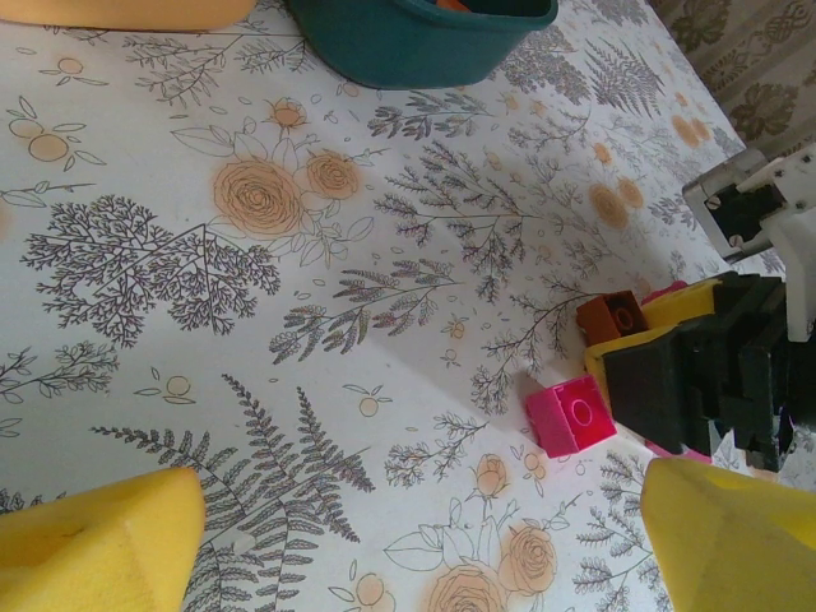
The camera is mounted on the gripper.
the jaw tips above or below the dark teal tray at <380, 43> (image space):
below
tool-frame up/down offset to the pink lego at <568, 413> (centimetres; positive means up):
-7.5
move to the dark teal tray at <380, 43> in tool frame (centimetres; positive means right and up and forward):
-1.9, 8.2, 21.3
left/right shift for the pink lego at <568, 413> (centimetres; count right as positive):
7.1
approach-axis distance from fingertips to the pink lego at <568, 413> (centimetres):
11.8
